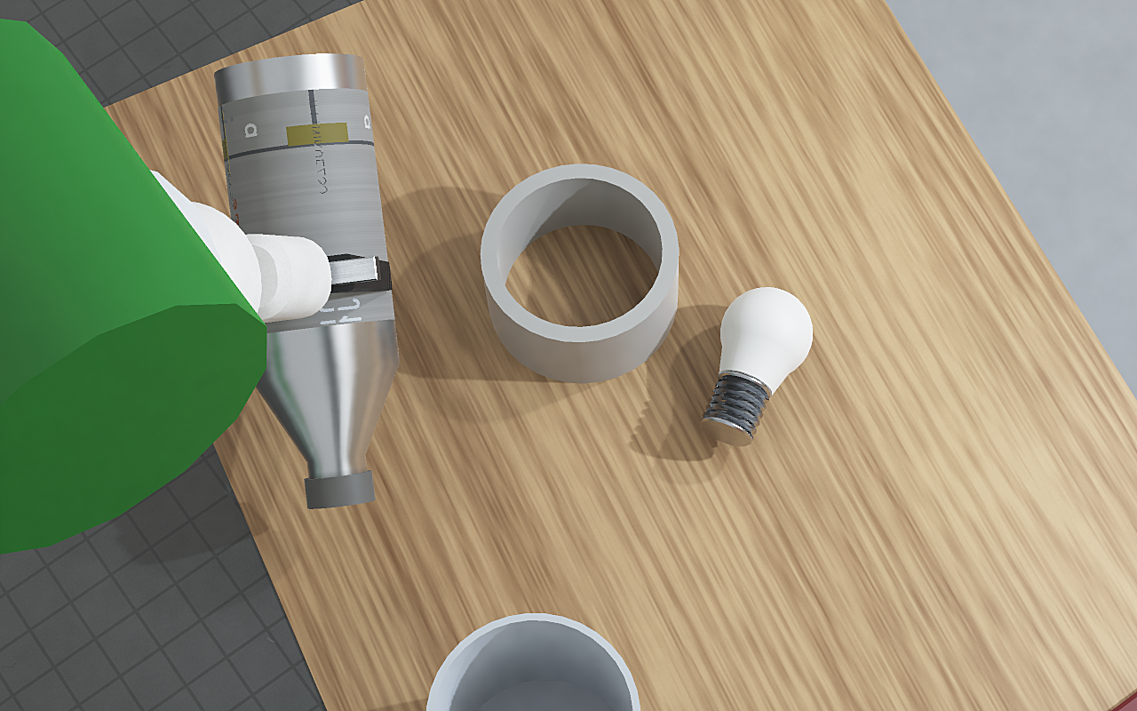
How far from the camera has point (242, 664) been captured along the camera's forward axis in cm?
93.6

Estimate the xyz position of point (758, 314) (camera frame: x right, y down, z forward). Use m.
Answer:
(0.086, -0.019, 0.947)

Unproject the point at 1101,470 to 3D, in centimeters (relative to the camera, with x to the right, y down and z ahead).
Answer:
(24.4, 5.3, 95.5)

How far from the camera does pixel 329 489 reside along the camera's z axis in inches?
35.65

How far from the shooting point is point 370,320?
897 mm

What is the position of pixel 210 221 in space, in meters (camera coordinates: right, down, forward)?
(-0.126, -0.047, 0.733)

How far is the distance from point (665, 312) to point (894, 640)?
0.181 m

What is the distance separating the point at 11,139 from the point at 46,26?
0.507 metres

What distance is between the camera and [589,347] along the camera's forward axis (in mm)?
945

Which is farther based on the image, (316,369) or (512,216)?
(512,216)

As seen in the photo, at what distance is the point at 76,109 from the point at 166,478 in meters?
0.119

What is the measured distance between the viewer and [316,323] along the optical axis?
2.909ft

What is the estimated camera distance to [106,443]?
611mm

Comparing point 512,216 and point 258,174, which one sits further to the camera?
point 512,216

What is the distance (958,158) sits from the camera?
102.2cm

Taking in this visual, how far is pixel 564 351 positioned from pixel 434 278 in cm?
9.2

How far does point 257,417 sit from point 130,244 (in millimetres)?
406

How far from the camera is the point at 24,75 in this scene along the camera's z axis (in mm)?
612

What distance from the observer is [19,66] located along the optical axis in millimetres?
613
